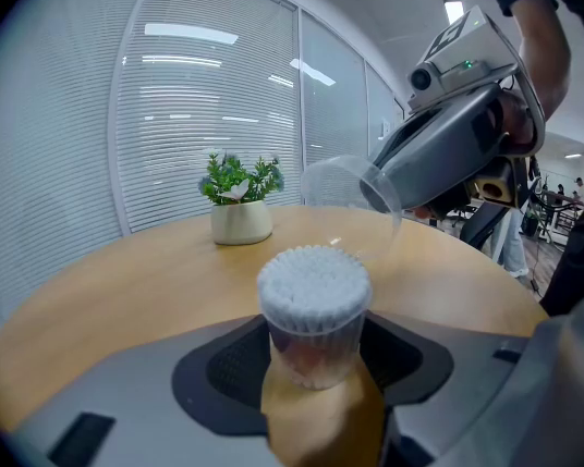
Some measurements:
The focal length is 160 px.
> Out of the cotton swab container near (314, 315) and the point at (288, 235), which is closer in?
The cotton swab container near (314, 315), by the look of it.
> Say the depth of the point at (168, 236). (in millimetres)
420 millimetres from the camera.
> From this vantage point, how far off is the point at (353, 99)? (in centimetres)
About 128.4 centimetres.
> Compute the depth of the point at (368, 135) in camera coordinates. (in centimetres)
It's roughly 158.8 centimetres from the lens.
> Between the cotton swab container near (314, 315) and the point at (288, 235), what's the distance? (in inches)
11.7 inches
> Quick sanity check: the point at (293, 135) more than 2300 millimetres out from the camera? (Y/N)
N
